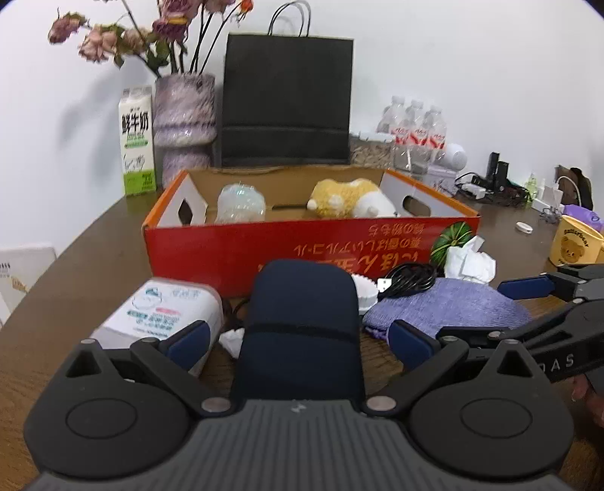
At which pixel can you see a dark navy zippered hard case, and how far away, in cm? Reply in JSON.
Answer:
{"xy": [302, 321], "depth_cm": 15.8}

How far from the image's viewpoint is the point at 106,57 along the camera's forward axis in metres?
0.309

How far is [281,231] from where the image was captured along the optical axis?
0.212 metres

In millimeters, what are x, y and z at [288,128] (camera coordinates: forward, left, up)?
(514, 22, 243)

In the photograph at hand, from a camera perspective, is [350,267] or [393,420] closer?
[393,420]

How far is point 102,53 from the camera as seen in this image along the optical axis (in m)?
0.289

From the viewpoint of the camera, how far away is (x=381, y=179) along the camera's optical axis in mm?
458

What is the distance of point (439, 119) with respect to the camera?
62.5cm

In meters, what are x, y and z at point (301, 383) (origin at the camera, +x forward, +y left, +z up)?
(0.126, -0.001, -0.063)

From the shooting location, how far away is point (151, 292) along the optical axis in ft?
0.553

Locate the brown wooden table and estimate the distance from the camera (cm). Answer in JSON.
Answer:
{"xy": [94, 272], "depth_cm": 25.6}

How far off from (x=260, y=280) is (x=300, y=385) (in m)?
0.082

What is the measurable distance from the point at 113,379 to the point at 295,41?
0.586 metres

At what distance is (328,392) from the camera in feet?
0.400

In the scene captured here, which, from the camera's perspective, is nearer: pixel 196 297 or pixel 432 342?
pixel 432 342

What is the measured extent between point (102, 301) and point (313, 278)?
200 mm

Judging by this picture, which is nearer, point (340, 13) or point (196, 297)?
point (196, 297)

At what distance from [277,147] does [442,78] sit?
1.711 ft

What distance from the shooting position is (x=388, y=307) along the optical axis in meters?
0.216
